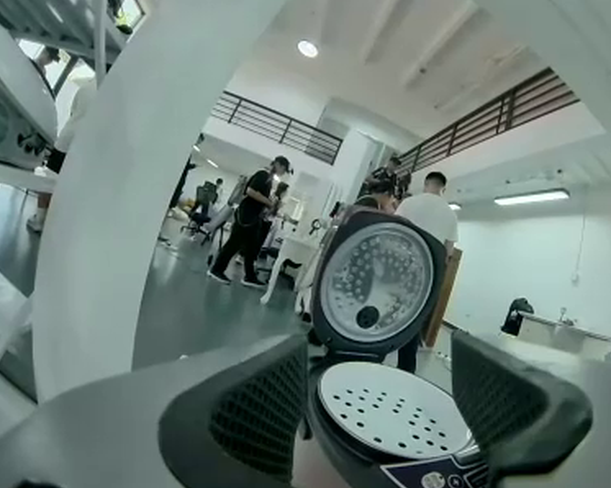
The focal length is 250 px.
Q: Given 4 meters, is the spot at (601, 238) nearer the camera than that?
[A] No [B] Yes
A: B
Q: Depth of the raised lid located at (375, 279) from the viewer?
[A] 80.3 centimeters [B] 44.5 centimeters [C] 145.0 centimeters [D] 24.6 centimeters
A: B
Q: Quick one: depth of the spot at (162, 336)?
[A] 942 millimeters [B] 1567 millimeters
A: B
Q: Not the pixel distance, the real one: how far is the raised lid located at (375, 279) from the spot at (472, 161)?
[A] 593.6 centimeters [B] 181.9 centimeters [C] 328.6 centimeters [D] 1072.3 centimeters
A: C
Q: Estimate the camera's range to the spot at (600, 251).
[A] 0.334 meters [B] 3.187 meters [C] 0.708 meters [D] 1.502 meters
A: D
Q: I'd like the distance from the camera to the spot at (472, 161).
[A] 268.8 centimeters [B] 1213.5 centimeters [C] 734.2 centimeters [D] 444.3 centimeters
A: A
